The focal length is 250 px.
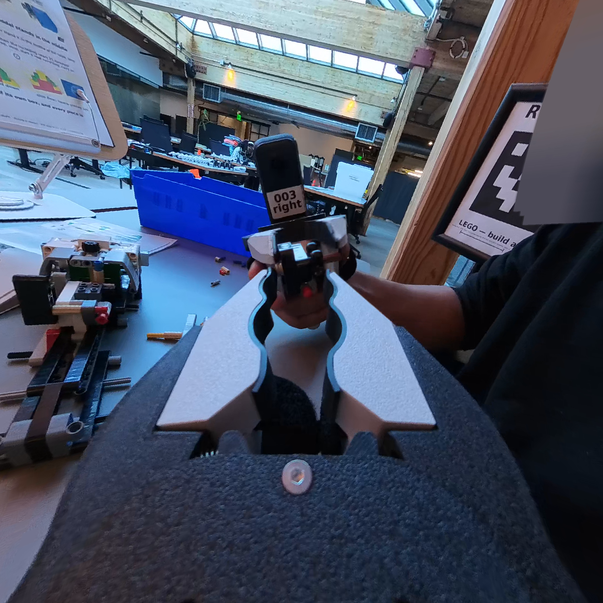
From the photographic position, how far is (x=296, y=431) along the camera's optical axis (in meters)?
0.184

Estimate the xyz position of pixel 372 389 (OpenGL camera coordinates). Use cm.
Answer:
(2.0, -2.5, -7.2)

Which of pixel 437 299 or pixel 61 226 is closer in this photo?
pixel 437 299

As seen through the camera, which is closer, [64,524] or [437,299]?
[64,524]

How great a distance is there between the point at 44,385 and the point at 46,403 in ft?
0.046

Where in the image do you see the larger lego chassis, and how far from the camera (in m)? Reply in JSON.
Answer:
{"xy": [65, 326], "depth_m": 0.205}

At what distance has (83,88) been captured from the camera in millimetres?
433

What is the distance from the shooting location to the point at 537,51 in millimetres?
573

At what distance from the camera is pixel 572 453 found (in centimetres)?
18.2

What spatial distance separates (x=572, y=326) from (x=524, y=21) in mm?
774

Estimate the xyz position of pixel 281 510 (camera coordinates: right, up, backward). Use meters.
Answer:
(-0.004, -0.037, -0.045)

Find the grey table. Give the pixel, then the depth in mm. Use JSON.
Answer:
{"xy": [182, 293], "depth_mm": 332}

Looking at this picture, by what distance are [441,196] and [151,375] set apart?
2.791 feet

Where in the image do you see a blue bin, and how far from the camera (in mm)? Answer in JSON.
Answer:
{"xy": [202, 209], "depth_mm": 471}

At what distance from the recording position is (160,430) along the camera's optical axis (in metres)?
0.062

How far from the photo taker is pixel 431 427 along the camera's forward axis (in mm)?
63

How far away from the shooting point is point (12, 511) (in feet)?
0.405

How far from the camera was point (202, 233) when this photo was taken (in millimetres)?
497

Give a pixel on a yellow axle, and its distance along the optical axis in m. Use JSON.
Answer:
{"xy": [163, 335], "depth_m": 0.247}

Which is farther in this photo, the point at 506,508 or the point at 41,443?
the point at 41,443
